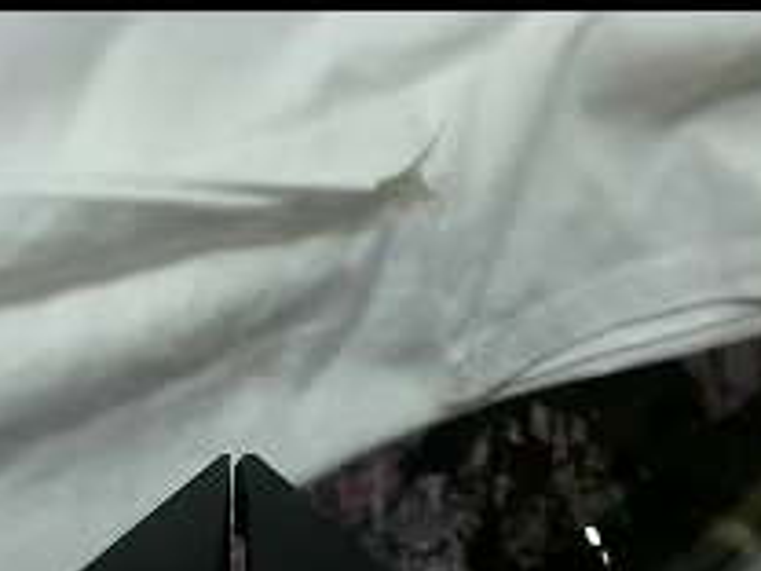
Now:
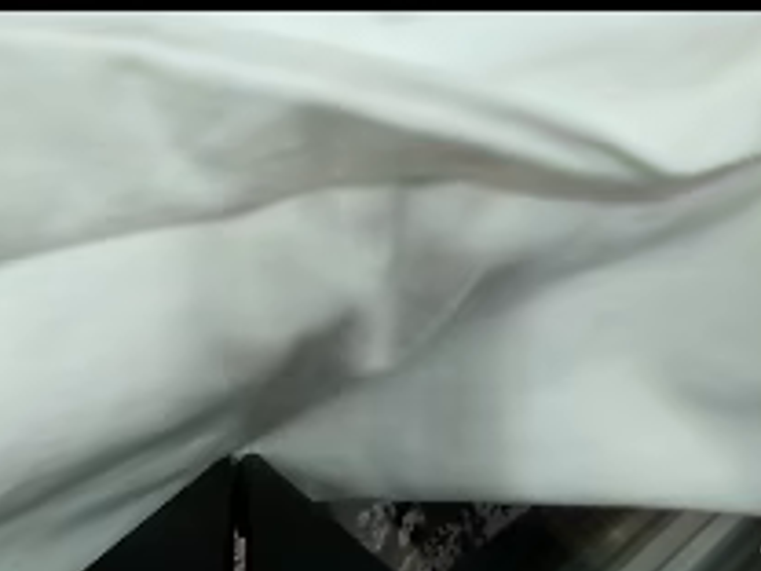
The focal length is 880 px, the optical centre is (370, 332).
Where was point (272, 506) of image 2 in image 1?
on the gripper
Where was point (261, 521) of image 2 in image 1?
on the gripper
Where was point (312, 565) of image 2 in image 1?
on the gripper
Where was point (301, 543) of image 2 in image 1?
on the gripper
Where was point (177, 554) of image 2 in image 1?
on the gripper
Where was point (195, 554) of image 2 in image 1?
on the gripper
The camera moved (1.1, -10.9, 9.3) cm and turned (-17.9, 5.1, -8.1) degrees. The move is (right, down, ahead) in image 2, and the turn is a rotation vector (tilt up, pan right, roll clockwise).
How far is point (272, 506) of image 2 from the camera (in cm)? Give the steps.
In image 1: it moves with the camera, so can't triangulate
Estimated depth ≈ 13.4 cm
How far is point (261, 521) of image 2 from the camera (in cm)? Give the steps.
In image 1: it moves with the camera, so can't triangulate
Estimated depth ≈ 12.8 cm
